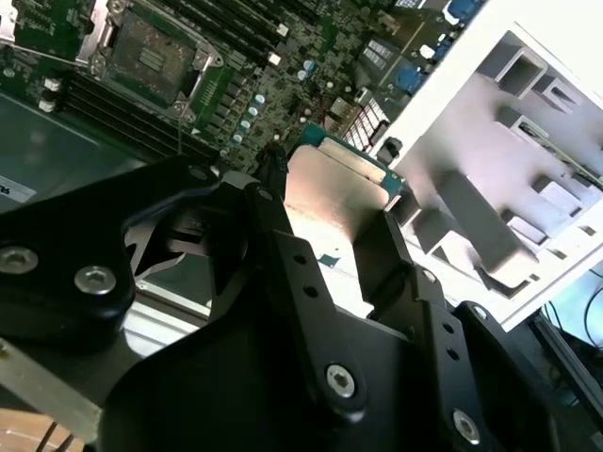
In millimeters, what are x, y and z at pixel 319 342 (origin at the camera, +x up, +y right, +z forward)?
(-22, 4, 69)

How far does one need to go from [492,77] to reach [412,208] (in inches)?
5.09

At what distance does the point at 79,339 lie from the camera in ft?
0.205

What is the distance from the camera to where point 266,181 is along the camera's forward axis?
0.129 metres

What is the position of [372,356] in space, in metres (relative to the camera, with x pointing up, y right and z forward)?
(-0.029, 0.016, 0.082)

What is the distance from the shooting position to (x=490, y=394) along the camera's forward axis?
93 millimetres

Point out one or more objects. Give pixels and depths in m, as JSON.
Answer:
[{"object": "motherboard", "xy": [272, 84], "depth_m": 0.318}]

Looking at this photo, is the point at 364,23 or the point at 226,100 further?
the point at 226,100

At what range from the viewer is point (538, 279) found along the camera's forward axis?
1.506 feet

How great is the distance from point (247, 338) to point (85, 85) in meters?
0.330

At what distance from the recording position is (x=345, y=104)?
31.1cm

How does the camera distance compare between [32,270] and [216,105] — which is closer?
[32,270]

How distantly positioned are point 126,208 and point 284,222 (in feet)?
0.133

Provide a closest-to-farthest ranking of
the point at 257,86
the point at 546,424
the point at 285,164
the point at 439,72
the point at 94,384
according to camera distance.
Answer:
the point at 94,384 → the point at 546,424 → the point at 285,164 → the point at 439,72 → the point at 257,86

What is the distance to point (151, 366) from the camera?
0.199ft

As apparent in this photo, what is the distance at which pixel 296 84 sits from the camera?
318mm

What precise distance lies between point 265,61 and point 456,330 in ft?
0.899

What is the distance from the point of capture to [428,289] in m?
0.114
